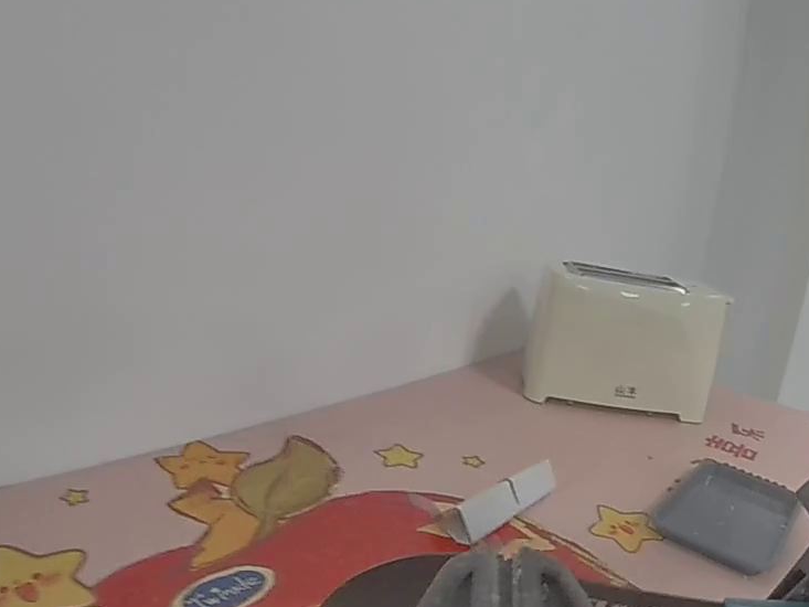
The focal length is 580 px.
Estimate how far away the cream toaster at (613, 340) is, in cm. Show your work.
Actual size: about 22.9 cm
Opposite edges: (531, 326), (718, 358)
Size in pixels = sqrt((718 - 531)^2 + (358 - 326)^2) = 190 px
Distance from the camera = focal length * actual size / size in pixels = 580 * 22.9 / 190 = 69.9 cm
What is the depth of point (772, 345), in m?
1.46
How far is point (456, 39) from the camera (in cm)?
60.2
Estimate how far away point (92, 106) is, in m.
0.33
